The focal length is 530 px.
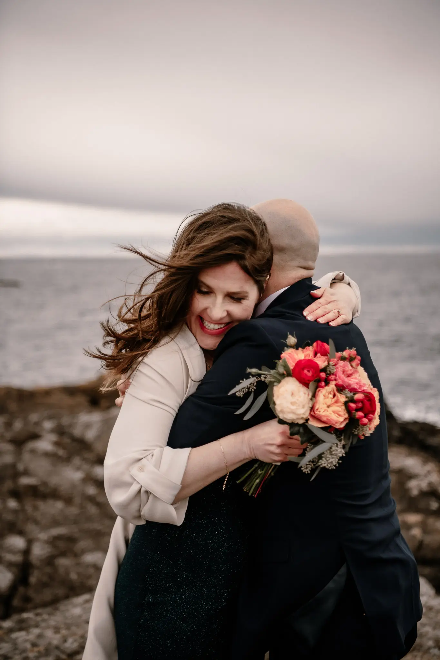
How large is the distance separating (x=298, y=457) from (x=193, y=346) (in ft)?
2.70

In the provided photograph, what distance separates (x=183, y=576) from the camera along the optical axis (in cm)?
244

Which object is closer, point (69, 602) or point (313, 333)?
point (313, 333)

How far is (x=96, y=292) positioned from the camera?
223ft

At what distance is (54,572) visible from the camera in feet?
19.0

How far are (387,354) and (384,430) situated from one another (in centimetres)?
3098

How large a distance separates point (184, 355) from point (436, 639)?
3390 millimetres

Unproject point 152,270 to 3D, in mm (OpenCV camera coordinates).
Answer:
(-338, -300, 2672)

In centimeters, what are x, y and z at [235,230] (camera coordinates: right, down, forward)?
(7, -46, 246)

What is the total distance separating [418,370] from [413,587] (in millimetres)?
27613

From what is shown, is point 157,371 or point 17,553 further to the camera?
point 17,553

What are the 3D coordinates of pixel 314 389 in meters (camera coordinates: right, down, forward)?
(0.34, 0.22, 1.92)

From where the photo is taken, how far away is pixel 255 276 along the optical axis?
2557 millimetres

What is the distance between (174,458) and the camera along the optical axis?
2.22 metres

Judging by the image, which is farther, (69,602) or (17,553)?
(17,553)

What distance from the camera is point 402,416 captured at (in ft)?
66.4

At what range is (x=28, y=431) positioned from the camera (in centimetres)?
833

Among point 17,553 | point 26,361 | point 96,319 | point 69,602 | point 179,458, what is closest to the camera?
point 179,458

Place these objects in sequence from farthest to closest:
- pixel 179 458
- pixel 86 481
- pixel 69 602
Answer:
1. pixel 86 481
2. pixel 69 602
3. pixel 179 458

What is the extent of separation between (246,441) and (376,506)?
686 millimetres

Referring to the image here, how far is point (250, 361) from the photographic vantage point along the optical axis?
2227 mm

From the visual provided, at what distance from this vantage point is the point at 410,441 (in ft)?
27.5

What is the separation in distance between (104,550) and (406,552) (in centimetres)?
485
